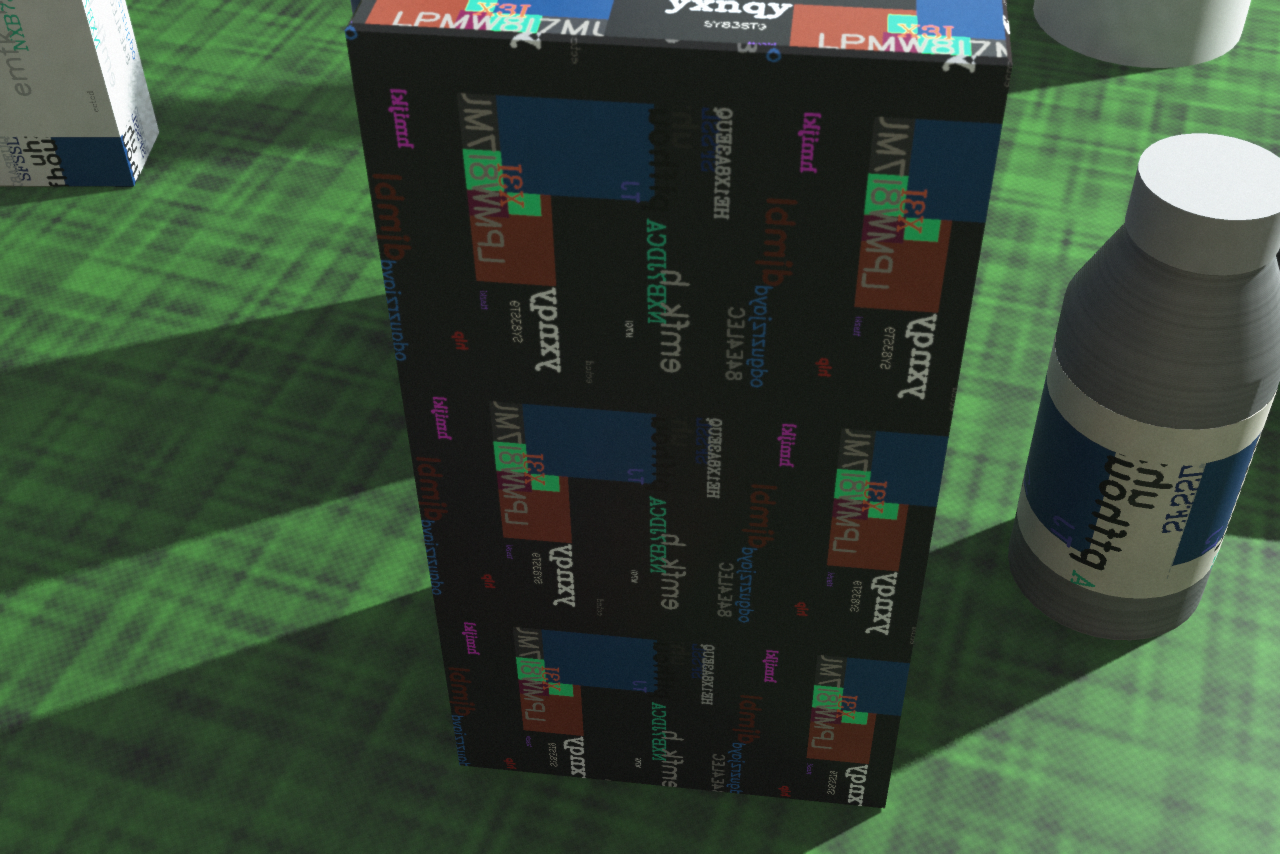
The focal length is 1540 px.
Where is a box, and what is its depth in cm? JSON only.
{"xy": [680, 363], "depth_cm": 25.0}
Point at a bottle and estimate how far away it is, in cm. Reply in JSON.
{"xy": [1155, 394], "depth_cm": 31.1}
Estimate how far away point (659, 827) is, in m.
0.33
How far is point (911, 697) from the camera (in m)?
0.35
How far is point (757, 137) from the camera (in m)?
0.22
